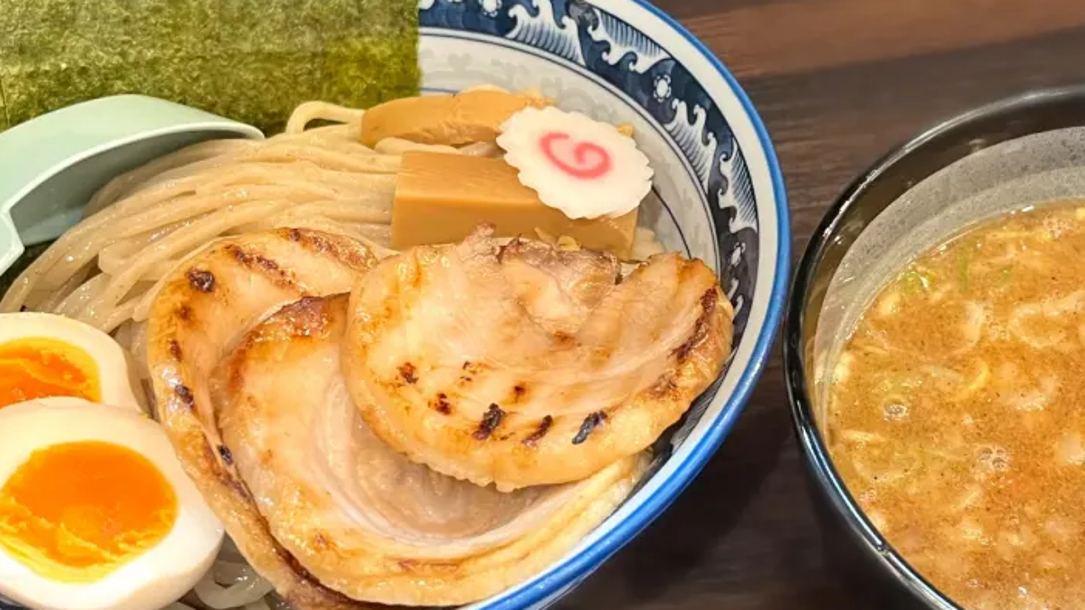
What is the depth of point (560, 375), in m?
0.262
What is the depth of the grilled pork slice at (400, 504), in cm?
25.5
